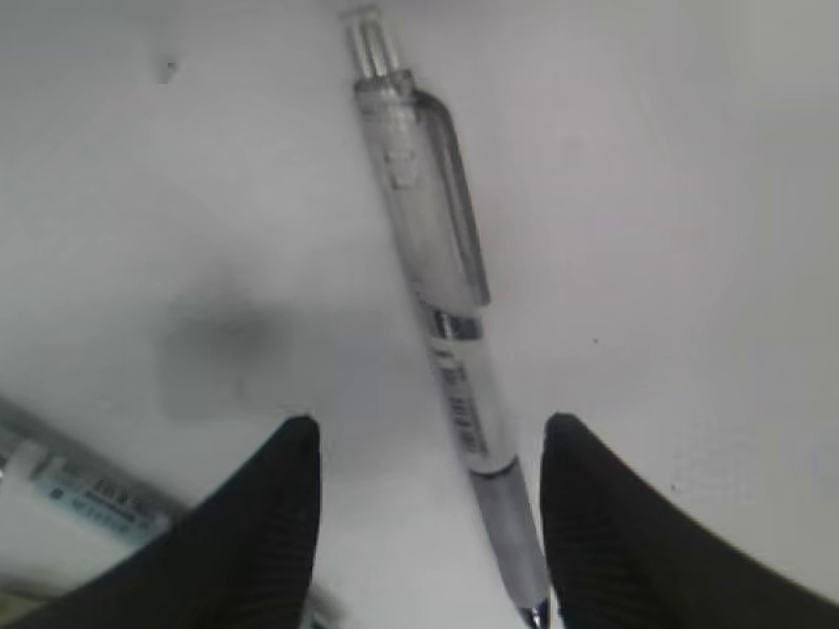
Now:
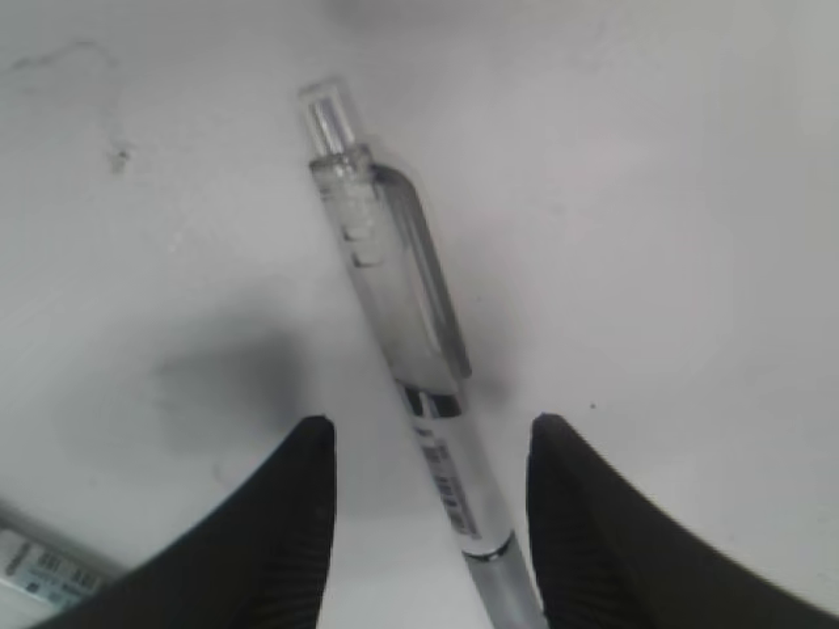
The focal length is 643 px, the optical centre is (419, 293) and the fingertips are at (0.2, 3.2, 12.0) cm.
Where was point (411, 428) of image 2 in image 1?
[427, 352]
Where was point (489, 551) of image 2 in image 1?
[494, 469]
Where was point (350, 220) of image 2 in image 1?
[391, 142]
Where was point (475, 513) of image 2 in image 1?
[486, 433]
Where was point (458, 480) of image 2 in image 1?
[473, 401]
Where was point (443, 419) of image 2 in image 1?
[463, 342]
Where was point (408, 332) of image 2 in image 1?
[435, 255]
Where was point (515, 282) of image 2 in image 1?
[534, 217]
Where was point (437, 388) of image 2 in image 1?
[459, 312]
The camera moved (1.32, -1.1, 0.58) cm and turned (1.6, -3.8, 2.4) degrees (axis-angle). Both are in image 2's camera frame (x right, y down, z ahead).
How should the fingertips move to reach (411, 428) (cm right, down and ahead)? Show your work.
Match in image 1: (427, 352)
Lens distortion: small
Corrected for the turn = (427, 352) rotated by (-1.6, 3.8, -2.4) degrees = (473, 369)
Disparity in x = 473 - 411 = 62 px
Pixels from centre = 473 - 419 = 54 px
Depth = (focal length * move right - pixels from centre * move ahead) / disparity = (643 * 1.32 - 54 * 0.58) / 62 = (848.76 - 31.32) / 62 = 817.44 / 62 = 13.2 cm
Right of the camera = (x - centre x) * depth / focal length = (411 - 419) * 13.2 / 643 = -0.2 cm
Down from the camera = (y - centre y) * depth / focal length = (428 - 293) * 13.2 / 643 = 2.8 cm
From the fingertips = (right, down, depth) - fingertips = (-0.2, 2.8, 13.2) - (0.2, 3.2, 12.0) = (-0.4, -0.4, 1.2) cm
Would closing now pinch that exact spot? maybe
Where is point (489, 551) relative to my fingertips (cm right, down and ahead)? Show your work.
Match in image 1: (494, 469)
Lens distortion: small
Corrected for the turn = (494, 469) rotated by (-1.6, 3.8, -2.4) degrees = (546, 486)
Disparity in y = 486 - 551 = -65 px
Pixels from centre = 486 - 293 = 193 px
Depth = (focal length * move down - pixels from centre * move ahead) / disparity = (643 * (-1.1) - 193 * 0.58) / (-65) = (-707.3 - 111.94) / (-65) = -819.24 / (-65) = 12.6 cm
Right of the camera = (x - centre x) * depth / focal length = (489 - 419) * 12.6 / 643 = 1.4 cm
Down from the camera = (y - centre y) * depth / focal length = (551 - 293) * 12.6 / 643 = 5.1 cm
From the fingertips = (right, down, depth) - fingertips = (1.4, 5.1, 12.6) - (0.2, 3.2, 12.0) = (1.2, 1.9, 0.6) cm
Would closing now pinch that exact spot? no
